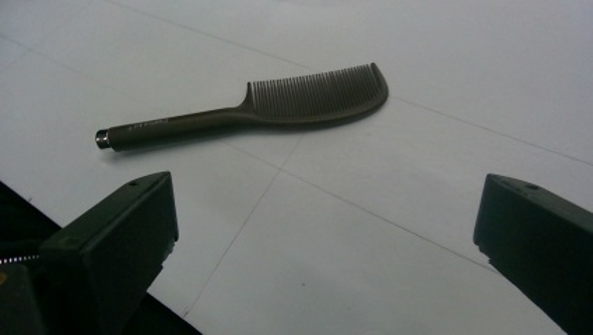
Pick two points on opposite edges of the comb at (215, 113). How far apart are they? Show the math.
Real size ≈ 21.6 cm
Edges: (97, 132), (386, 87)
Size in pixels = √((386 − 97)² + (132 − 87)²) = 292 px
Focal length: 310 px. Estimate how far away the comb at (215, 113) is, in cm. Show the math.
Depth = focal length × real size / size in pixels = 310 × 21.6 / 292 = 22.9 cm
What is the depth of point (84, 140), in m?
0.245
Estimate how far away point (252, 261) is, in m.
0.186
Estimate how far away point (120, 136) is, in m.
0.217
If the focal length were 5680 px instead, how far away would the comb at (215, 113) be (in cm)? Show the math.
Depth = focal length × real size / size in pixels = 5680 × 21.6 / 292 = 420.2 cm
